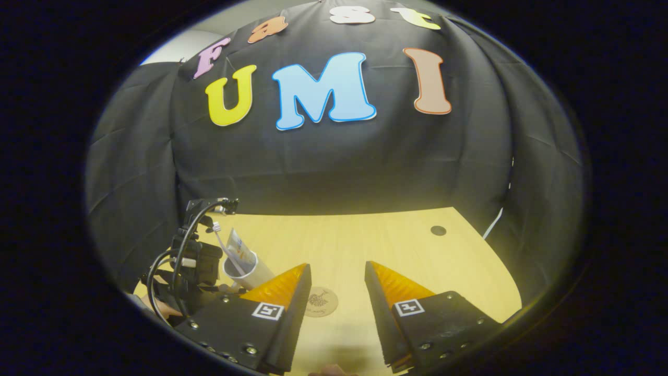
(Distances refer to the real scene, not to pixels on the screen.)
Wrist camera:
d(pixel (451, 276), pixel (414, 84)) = 60.5 centimetres
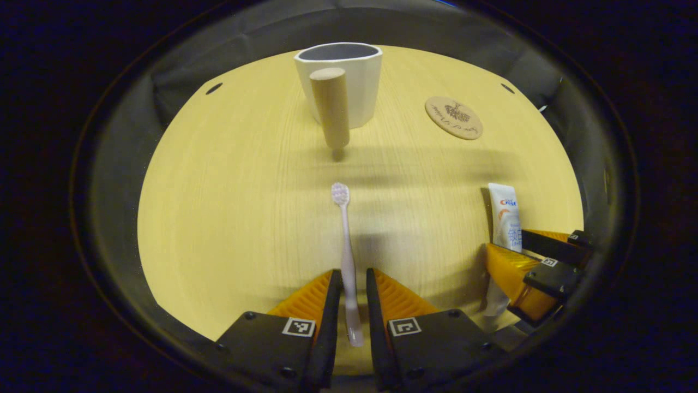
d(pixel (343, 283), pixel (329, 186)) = 9.1 centimetres
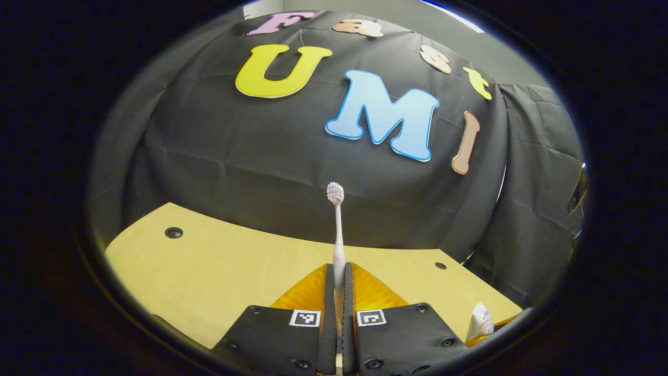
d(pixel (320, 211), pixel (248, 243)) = 25.2 centimetres
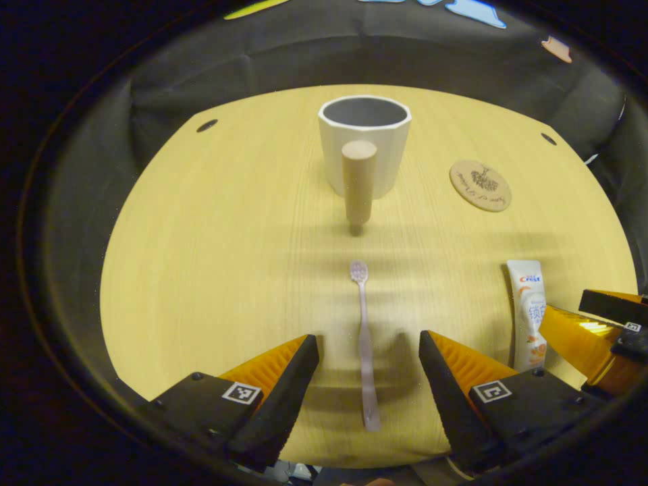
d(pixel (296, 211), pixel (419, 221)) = 11.7 centimetres
